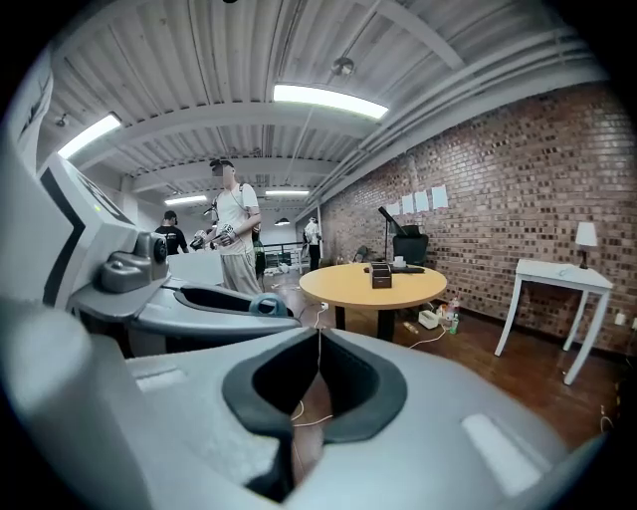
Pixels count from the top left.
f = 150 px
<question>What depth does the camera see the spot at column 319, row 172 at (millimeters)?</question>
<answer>Roughly 3530 millimeters.</answer>
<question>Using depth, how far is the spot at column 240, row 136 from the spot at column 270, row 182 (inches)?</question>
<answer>Approximately 94.0 inches.</answer>
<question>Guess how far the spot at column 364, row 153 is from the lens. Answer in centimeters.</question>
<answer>That's 254.4 centimeters.</answer>
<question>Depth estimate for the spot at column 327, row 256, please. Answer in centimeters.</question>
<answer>I'd estimate 556.9 centimeters.</answer>
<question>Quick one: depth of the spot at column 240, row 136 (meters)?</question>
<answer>Somewhere near 2.190 meters.</answer>
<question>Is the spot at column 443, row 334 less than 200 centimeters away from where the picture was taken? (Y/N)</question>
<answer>Y</answer>
